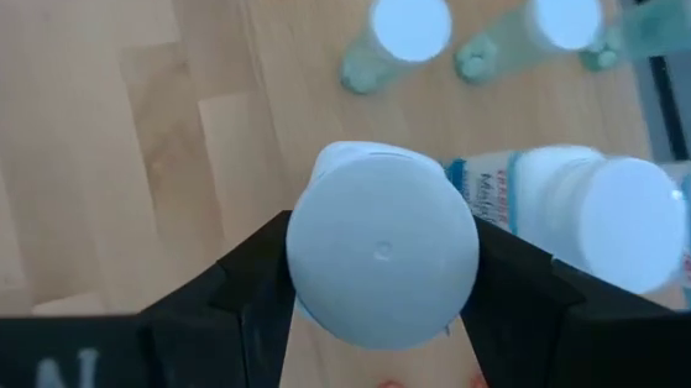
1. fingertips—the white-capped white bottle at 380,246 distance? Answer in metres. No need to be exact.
About 0.03 m.
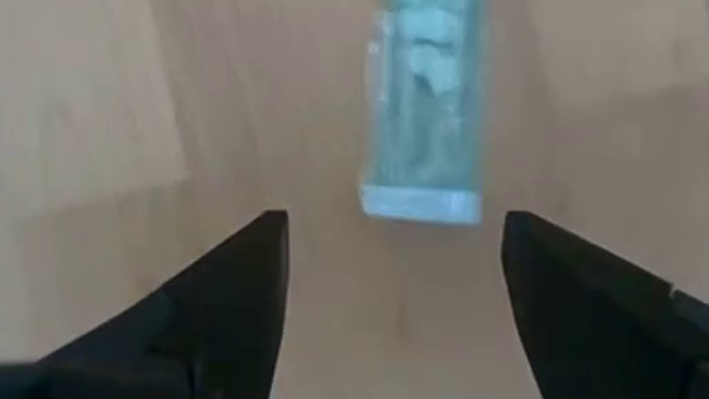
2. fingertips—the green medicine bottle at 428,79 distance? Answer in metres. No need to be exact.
About 0.05 m.
